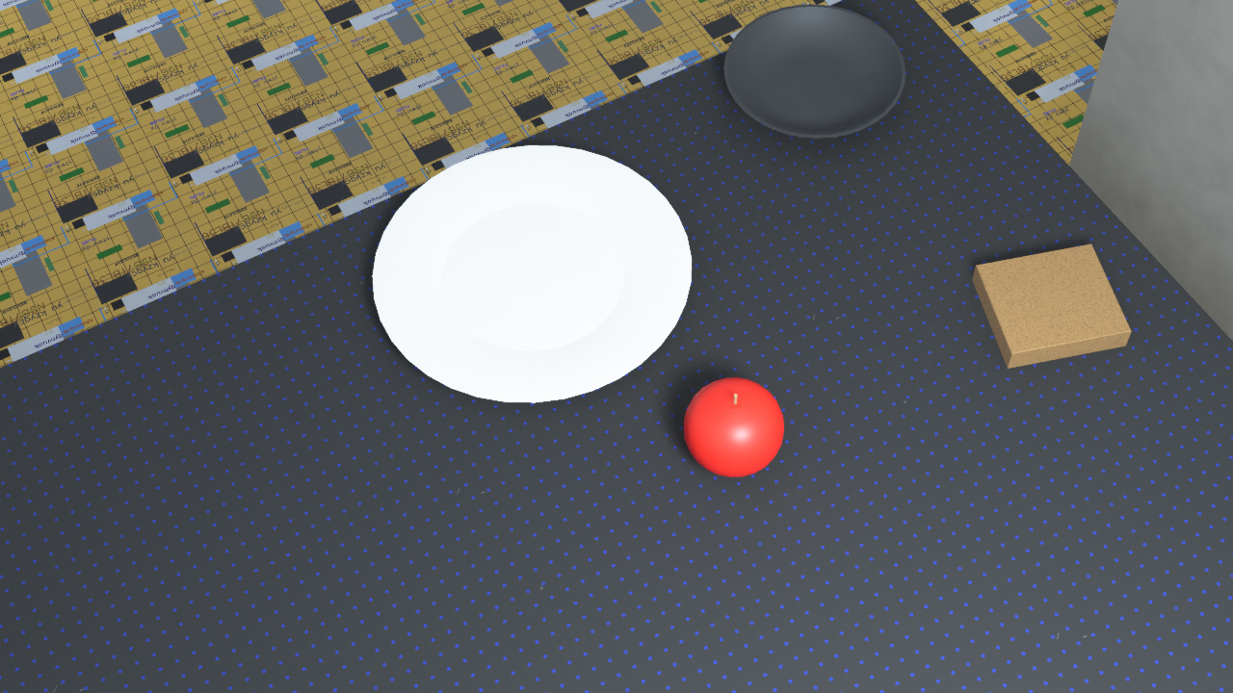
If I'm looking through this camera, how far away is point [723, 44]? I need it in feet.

Roughly 8.6 ft

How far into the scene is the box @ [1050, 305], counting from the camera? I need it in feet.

Roughly 4.3 ft

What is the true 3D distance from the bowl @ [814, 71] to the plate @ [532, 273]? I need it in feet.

Roughly 1.1 ft

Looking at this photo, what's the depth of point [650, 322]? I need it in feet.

Roughly 4.3 ft

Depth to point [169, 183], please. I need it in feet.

Roughly 8.2 ft

